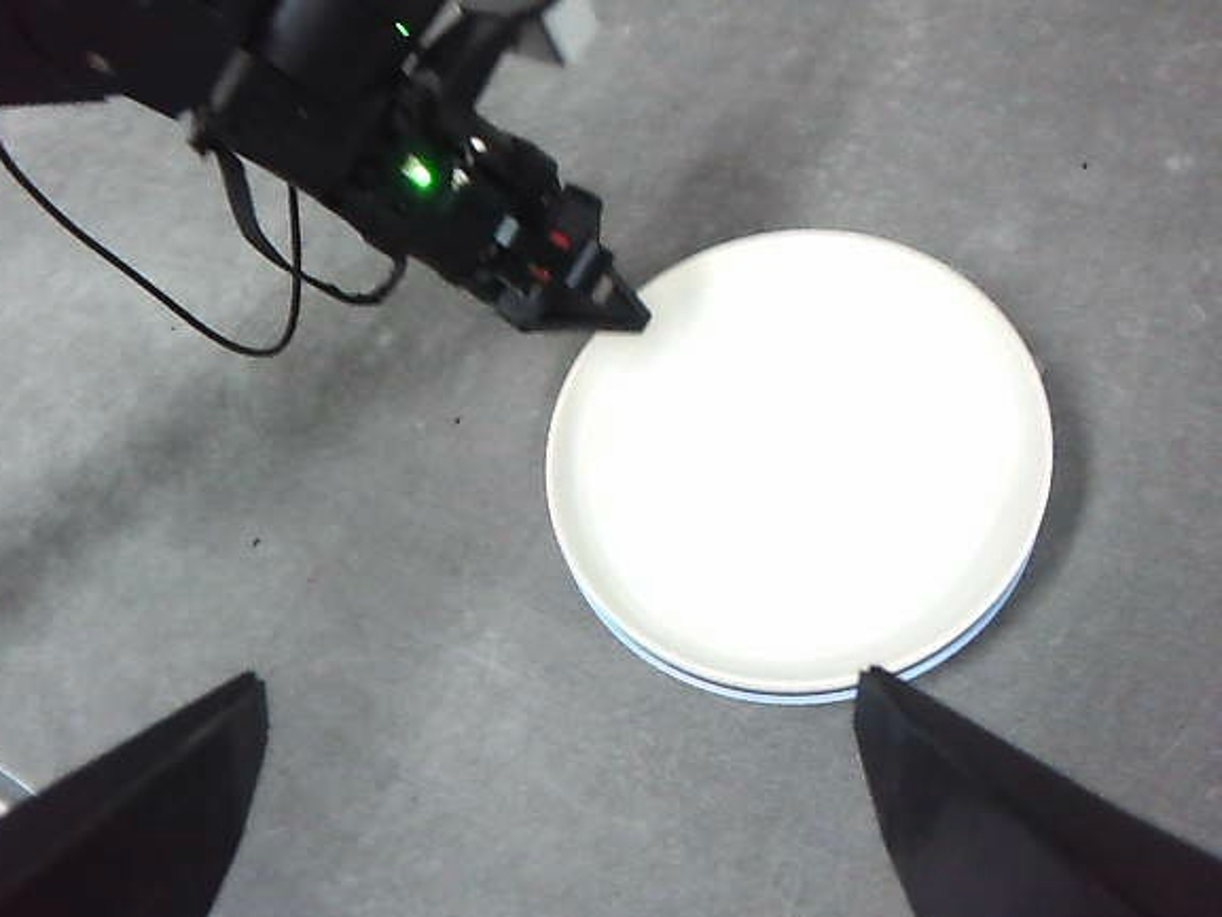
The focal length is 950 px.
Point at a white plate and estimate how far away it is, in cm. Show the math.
Pixel: (801, 475)
Edge pixels: (547, 466), (1051, 466)
Size in pixels = 1051 − 547 = 504 px
Actual size ≈ 21.1 cm
Depth = focal length × actual size / size in pixels = 950 × 21.1 / 504 = 39.8 cm
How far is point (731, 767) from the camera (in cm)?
37.9
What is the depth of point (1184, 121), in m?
0.474
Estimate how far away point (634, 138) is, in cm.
57.2
